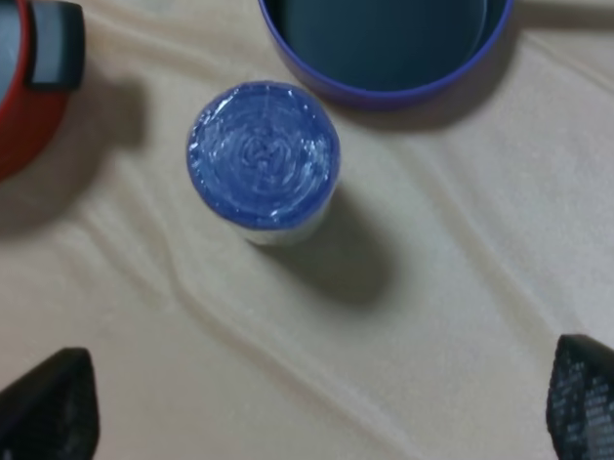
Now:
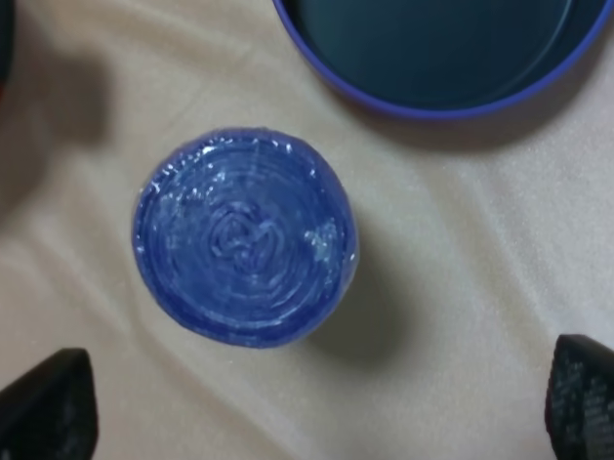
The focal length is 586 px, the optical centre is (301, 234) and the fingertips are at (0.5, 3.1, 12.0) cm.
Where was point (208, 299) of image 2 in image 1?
[241, 196]
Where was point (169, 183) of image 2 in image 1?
[211, 118]
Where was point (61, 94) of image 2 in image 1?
[110, 110]
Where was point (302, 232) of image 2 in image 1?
[302, 145]
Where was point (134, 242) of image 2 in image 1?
[189, 161]
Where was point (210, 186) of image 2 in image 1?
[238, 118]
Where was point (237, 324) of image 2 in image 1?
[262, 212]
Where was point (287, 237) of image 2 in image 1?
[292, 149]
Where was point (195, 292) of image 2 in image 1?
[232, 192]
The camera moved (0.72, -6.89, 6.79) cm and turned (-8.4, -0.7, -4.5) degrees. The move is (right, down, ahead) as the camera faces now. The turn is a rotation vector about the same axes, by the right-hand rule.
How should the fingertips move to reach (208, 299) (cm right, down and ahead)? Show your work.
Match in image 1: (241, 196)
Lens distortion: small
With the camera's turn undone = (241, 196) rotated by (8.4, 0.7, 4.5) degrees = (254, 104)
Shift in y = 104 − 299 = -195 px
Pixels from centre = 104 − 234 = -130 px
Depth = (focal length × move down − pixels from centre × move ahead) / shift = (586 × (-6.89) − (-130) × 6.79) / (-195) = (-4037.54 − (-882.7)) / (-195) = -3154.84 / (-195) = 16.2 cm
Right of the camera = (x − centre x) × depth / focal length = (208 − 301) × 16.2 / 586 = -2.6 cm
Down from the camera = (y − centre y) × depth / focal length = (299 − 234) × 16.2 / 586 = 1.8 cm
Offset = (right, down, depth) − fingertips = (-2.6, 1.8, 16.2) − (0.5, 3.1, 12.0) = (-3.1, -1.3, 4.2) cm
Between the fingers? no
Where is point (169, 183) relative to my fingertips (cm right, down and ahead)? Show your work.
Match in image 1: (211, 118)
Lens distortion: small
With the camera's turn undone = (211, 118) rotated by (8.4, 0.7, 4.5) degrees = (228, 19)
Shift in y = 19 − 183 = -164 px
Pixels from centre = 19 − 234 = -215 px
Depth = (focal length × move down − pixels from centre × move ahead) / shift = (586 × (-6.89) − (-215) × 6.79) / (-164) = (-4037.54 − (-1459.85)) / (-164) = -2577.69 / (-164) = 15.7 cm
Right of the camera = (x − centre x) × depth / focal length = (169 − 301) × 15.7 / 586 = -3.5 cm
Down from the camera = (y − centre y) × depth / focal length = (183 − 234) × 15.7 / 586 = -1.4 cm
Offset = (right, down, depth) − fingertips = (-3.5, -1.4, 15.7) − (0.5, 3.1, 12.0) = (-4.0, -4.5, 3.7) cm
Between the fingers? no
